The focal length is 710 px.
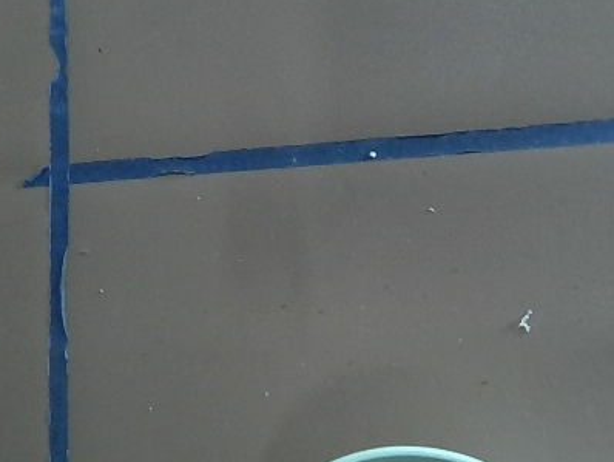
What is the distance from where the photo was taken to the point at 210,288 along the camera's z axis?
32.0cm

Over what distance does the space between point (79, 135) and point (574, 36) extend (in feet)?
0.738

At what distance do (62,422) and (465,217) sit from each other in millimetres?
203

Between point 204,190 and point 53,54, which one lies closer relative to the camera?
point 204,190

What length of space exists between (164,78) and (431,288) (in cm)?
15.5

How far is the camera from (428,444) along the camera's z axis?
289 mm

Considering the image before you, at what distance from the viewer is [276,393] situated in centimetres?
30.8

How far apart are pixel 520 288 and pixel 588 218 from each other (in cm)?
3.9

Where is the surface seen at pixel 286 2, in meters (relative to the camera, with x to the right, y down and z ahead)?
(-0.009, -0.101, 0.324)

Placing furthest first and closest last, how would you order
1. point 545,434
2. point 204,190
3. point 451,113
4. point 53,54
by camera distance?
point 53,54
point 204,190
point 451,113
point 545,434

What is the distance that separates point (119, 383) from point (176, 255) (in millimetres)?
63

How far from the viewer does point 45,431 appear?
33.4cm

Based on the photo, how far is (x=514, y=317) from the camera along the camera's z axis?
28.5 cm

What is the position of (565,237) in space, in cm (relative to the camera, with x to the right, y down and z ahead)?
(10.5, 0.2, 28.3)

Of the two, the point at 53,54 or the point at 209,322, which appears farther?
the point at 53,54

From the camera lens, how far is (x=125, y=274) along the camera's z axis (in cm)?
33.1

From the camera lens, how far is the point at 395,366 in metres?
0.295

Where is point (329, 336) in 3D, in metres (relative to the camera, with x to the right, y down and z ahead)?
(0.010, 0.045, 0.304)

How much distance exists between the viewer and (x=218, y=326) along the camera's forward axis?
31.7 centimetres

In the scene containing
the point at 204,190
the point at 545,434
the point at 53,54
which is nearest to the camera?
the point at 545,434

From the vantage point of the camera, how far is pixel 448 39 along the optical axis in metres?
0.303

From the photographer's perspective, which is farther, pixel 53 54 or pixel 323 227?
pixel 53 54

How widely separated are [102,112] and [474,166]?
172 mm
